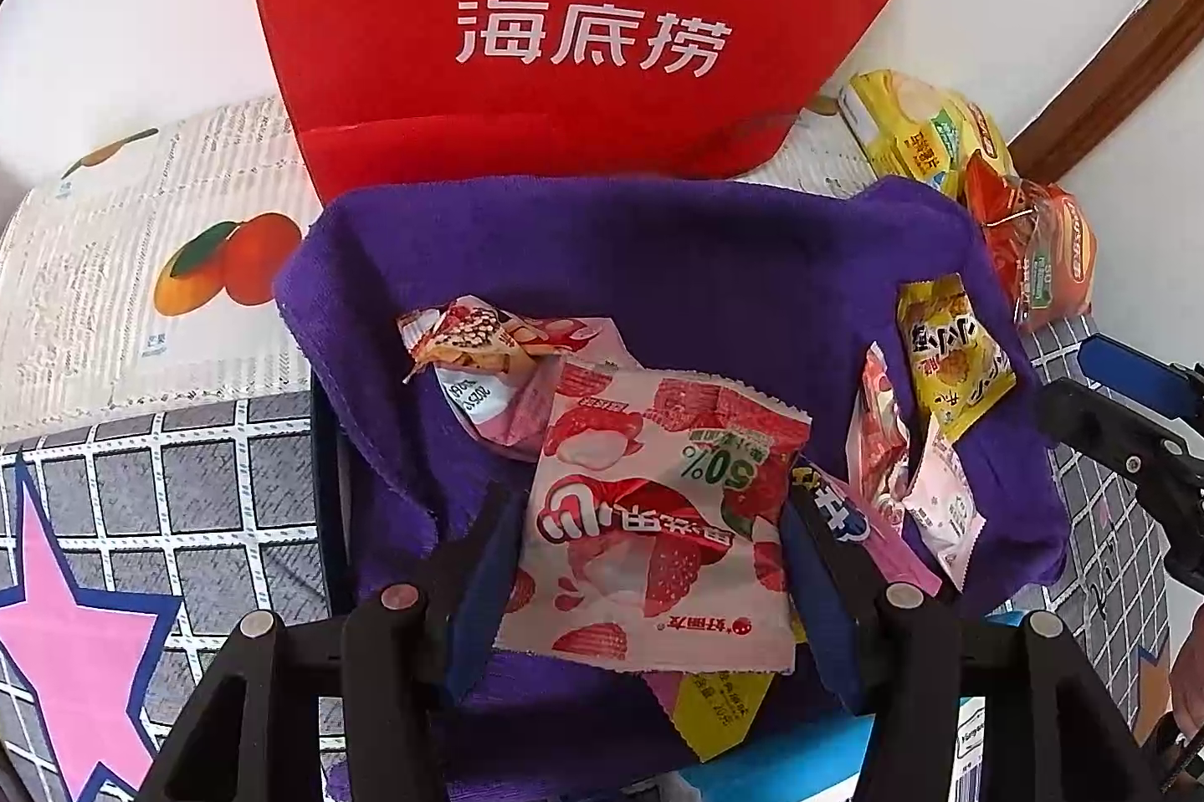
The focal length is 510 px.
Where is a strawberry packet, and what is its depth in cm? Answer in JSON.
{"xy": [651, 563], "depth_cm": 10.1}
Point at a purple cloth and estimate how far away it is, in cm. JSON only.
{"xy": [763, 287], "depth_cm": 23.0}
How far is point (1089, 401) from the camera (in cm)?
10.8
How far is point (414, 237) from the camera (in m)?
0.171
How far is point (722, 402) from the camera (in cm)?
12.0
